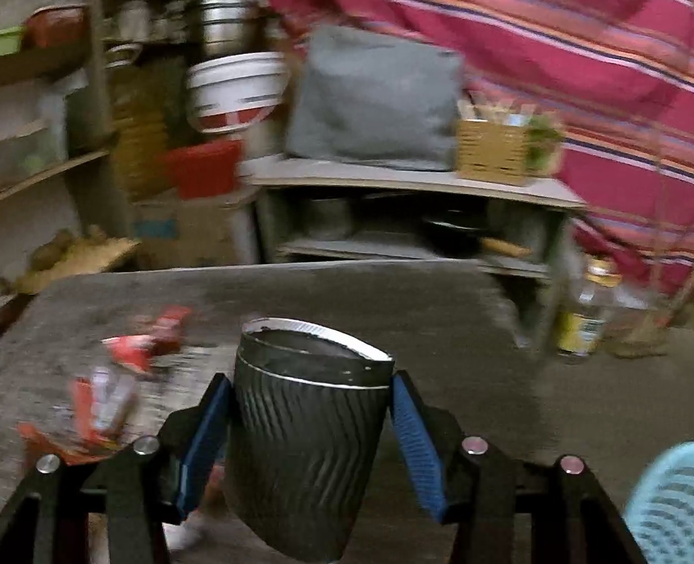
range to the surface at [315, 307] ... 40 cm.
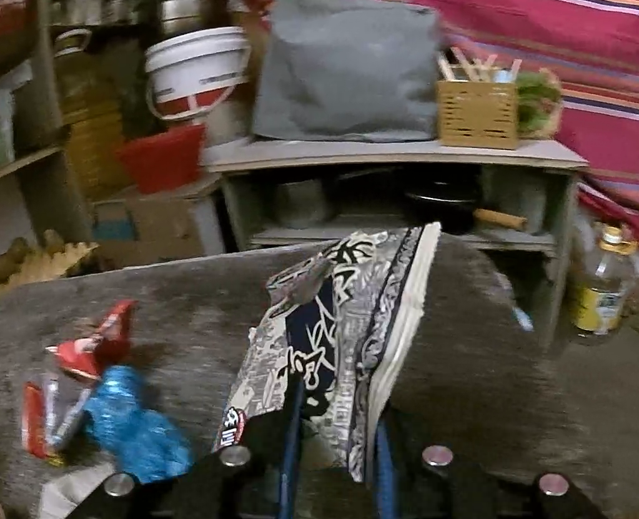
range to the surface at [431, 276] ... 37 cm.
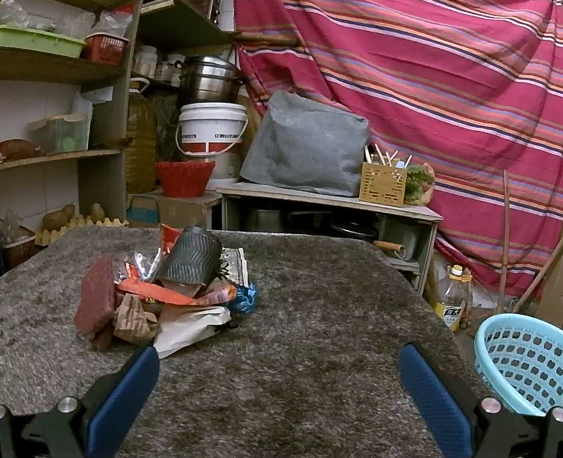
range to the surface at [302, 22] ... 112 cm.
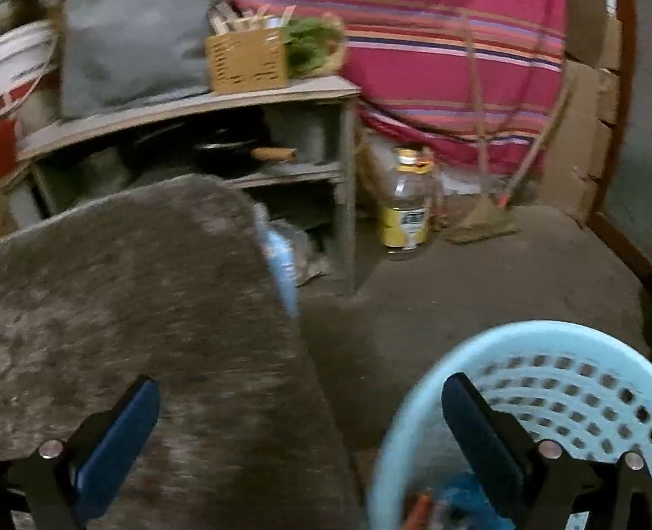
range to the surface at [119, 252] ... 29 cm.
